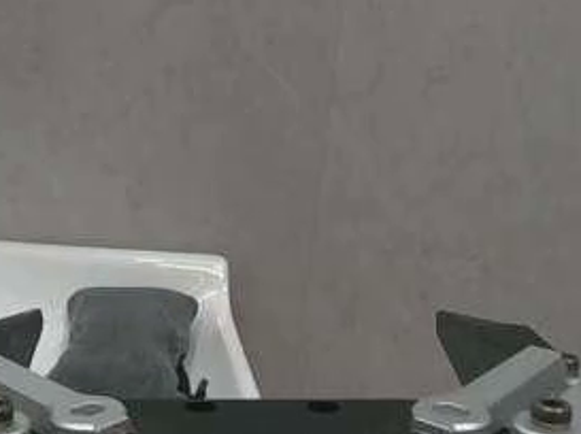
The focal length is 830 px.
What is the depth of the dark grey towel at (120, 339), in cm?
60.2
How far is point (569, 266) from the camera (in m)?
0.745
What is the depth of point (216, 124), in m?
0.687
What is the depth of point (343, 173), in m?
0.709
